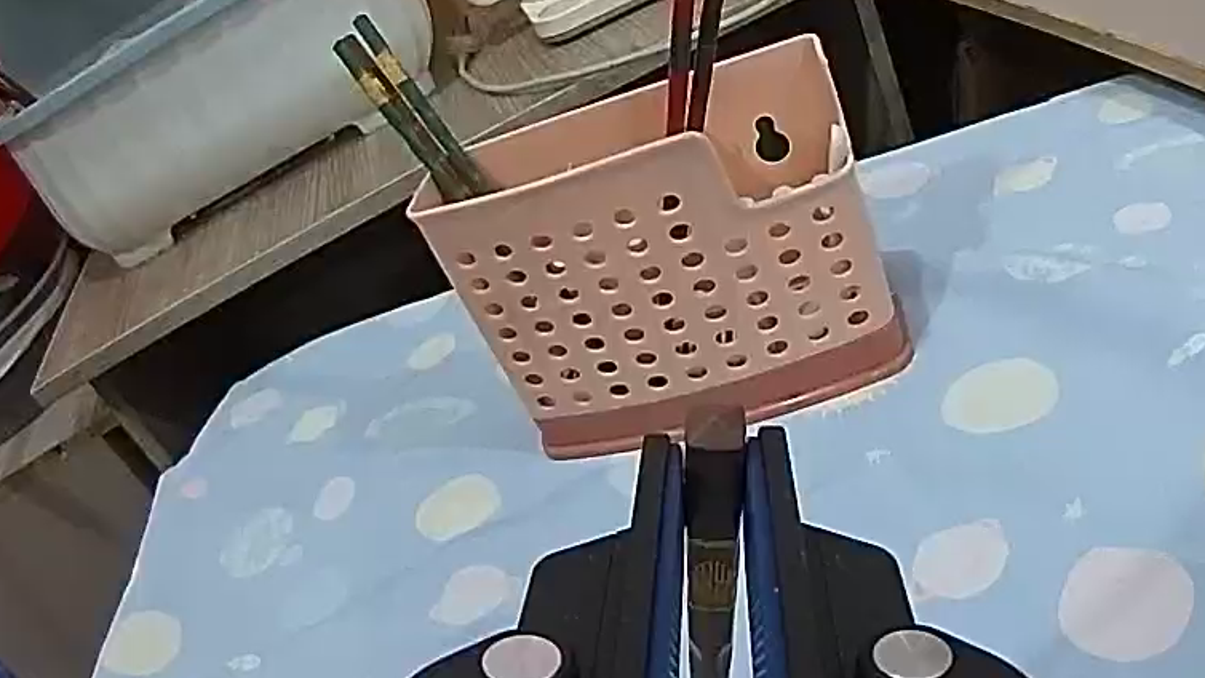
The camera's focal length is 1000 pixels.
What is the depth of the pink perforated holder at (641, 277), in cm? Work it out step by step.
Physical size ≈ 17.8 cm
Edges: (480, 327), (863, 199)
Size in pixels = √((863 - 480)² + (327 - 199)²) = 404 px
Depth = focal length · physical size / size in pixels = 1000 · 17.8 / 404 = 44.1 cm
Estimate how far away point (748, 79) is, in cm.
43.2
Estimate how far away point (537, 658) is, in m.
0.075
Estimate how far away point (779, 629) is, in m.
0.082
